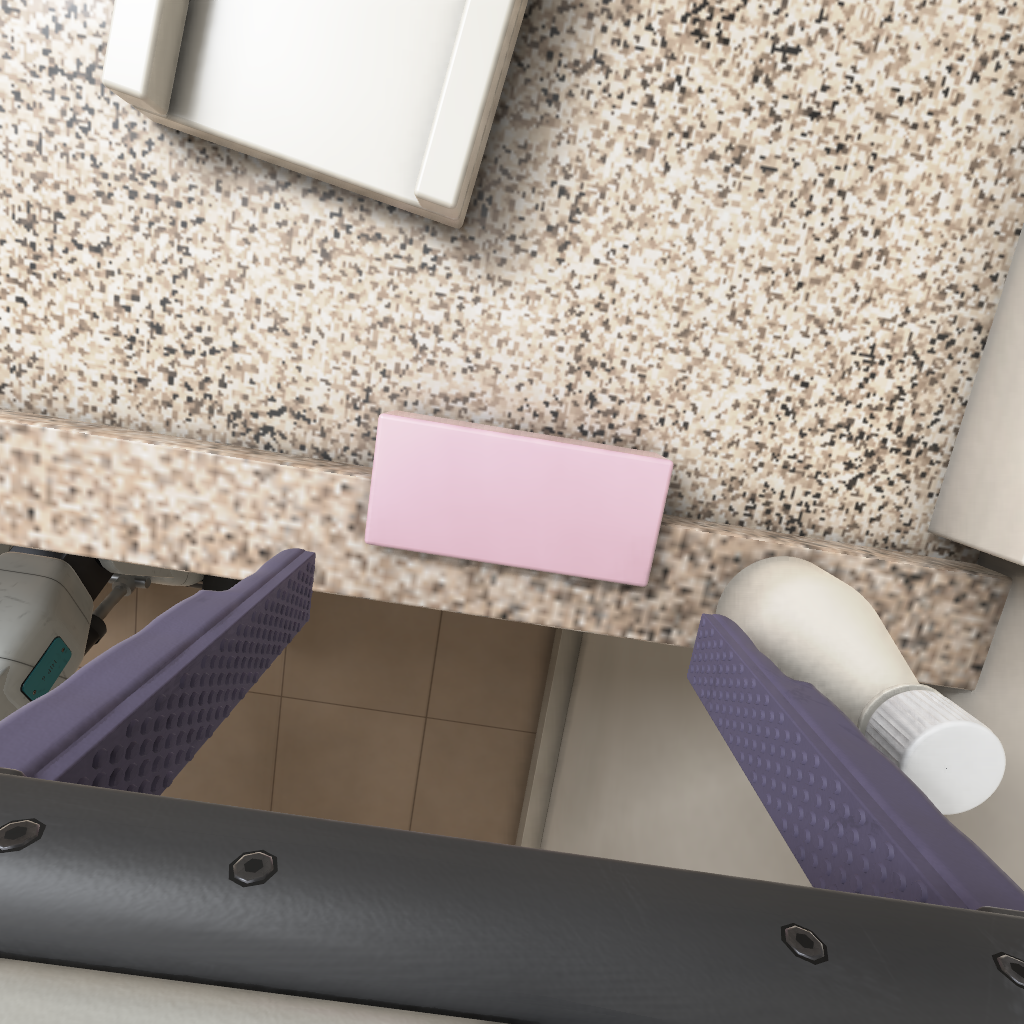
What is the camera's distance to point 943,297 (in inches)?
9.46

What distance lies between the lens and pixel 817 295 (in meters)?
0.240

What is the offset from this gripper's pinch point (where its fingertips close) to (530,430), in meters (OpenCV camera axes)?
(0.010, -0.068, 0.045)

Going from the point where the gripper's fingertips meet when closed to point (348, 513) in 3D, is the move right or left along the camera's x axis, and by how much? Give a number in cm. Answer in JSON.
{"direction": "left", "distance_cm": 6.1}

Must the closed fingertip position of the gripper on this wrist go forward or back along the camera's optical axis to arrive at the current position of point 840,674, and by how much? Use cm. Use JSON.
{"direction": "back", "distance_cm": 2.6}

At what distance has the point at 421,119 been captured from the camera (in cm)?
21.3

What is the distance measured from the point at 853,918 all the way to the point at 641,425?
0.198m

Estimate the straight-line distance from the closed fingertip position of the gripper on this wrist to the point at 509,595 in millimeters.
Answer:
39

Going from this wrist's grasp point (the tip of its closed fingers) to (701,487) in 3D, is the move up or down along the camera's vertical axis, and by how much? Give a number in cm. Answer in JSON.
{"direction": "up", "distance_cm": 4.5}

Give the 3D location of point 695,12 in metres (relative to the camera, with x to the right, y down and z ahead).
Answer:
(0.066, -0.179, 0.220)

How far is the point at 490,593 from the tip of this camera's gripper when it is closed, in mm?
39

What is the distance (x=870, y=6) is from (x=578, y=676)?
1.026m

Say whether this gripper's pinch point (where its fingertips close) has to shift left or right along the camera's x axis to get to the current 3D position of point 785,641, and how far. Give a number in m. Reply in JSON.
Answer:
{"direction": "right", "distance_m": 0.091}

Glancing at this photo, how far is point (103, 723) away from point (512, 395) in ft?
0.596

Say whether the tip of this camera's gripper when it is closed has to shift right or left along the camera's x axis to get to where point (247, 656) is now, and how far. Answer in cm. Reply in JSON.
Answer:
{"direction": "left", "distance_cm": 6.4}

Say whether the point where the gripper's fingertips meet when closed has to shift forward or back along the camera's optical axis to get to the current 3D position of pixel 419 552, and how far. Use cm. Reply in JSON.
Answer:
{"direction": "forward", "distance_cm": 3.5}

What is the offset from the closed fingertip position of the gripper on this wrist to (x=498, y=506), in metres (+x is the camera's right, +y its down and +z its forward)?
(-0.003, -0.037, 0.023)

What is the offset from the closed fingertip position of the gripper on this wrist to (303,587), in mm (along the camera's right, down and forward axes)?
(-63, -11, -16)

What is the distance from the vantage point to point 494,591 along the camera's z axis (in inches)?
9.59

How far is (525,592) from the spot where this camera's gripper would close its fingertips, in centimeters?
3.9
